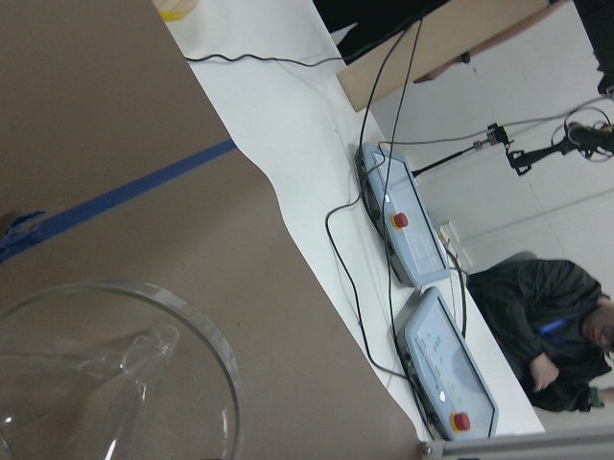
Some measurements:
At what distance from the camera does the funnel at [106, 375] appear?
=> 23.6 centimeters.
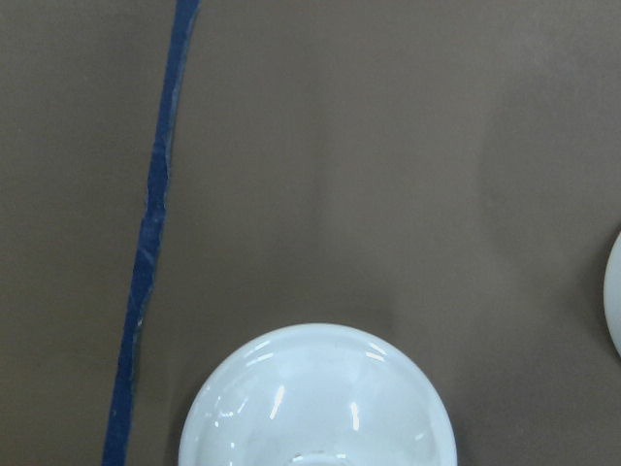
At what distance from the camera does the point at [1, 155] appear?
=> 19.1 centimeters.
